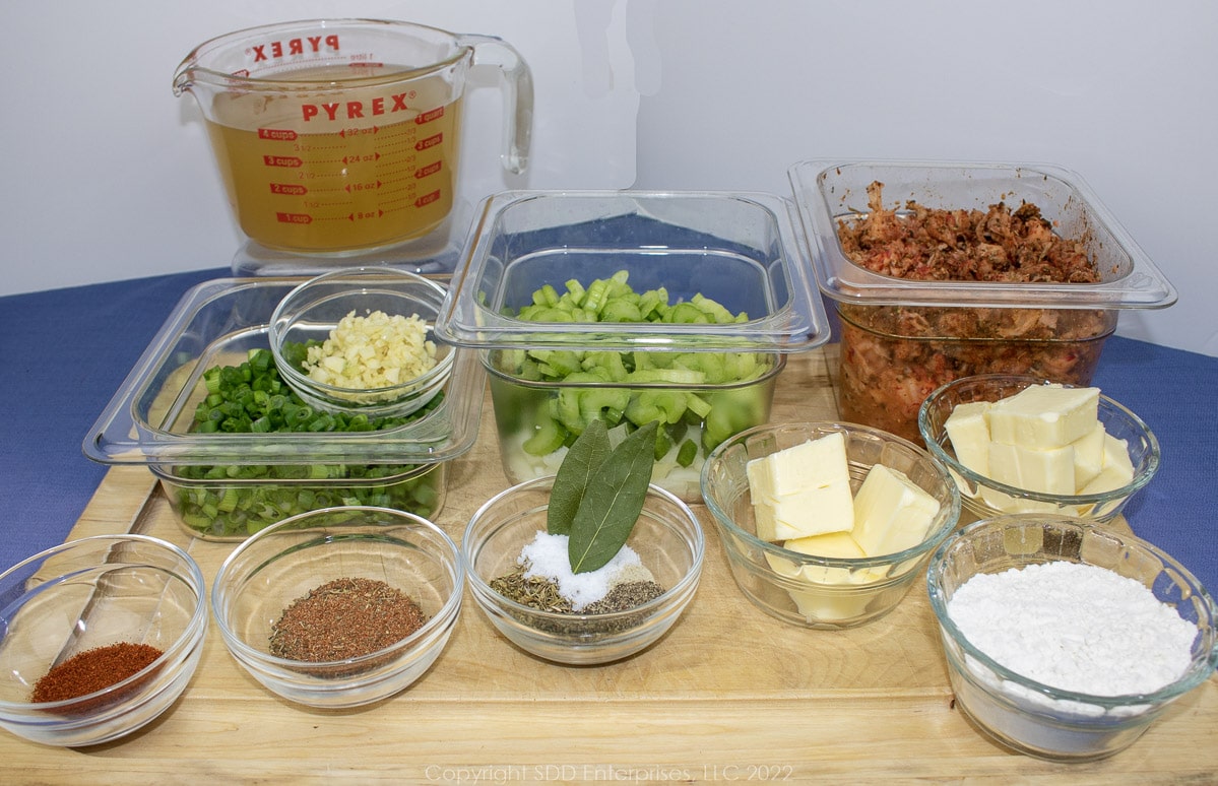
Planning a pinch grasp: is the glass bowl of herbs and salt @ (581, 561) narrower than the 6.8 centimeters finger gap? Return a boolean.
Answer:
False
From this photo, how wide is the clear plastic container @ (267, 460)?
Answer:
It measures about 16.2 centimeters.
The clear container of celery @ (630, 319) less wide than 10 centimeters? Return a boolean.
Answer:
False
